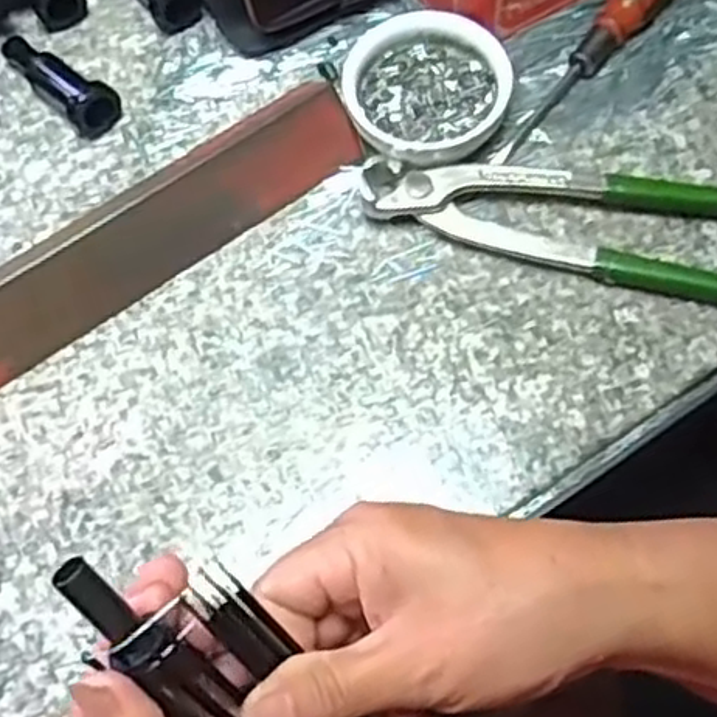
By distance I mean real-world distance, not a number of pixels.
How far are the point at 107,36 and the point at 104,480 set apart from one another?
0.740ft

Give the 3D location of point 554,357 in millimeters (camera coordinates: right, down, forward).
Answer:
(80, 0, 387)

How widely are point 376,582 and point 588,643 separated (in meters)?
0.064

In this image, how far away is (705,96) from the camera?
0.432 m

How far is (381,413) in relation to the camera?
1.254 ft

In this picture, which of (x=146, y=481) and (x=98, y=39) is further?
(x=98, y=39)

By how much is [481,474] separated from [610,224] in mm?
126

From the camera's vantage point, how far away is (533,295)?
398mm

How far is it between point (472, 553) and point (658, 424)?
0.133 metres

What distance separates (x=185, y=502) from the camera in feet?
1.229

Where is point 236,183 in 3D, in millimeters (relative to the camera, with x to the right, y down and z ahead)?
(-52, -75, 410)

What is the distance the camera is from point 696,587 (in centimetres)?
28.6

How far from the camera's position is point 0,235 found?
1.405 ft

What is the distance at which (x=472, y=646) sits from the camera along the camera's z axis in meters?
0.273

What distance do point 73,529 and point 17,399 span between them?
61 millimetres

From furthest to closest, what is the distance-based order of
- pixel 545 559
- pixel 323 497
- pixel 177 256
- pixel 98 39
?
pixel 98 39
pixel 177 256
pixel 323 497
pixel 545 559

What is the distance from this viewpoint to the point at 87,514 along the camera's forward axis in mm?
375

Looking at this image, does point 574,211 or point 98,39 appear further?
point 98,39

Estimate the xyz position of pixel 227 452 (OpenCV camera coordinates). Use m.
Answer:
(-0.051, 0.037, 0.381)

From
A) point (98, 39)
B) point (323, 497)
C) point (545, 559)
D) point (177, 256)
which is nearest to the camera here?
point (545, 559)

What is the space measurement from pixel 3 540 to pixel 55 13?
0.250 m

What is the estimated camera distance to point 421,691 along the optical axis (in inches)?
10.93
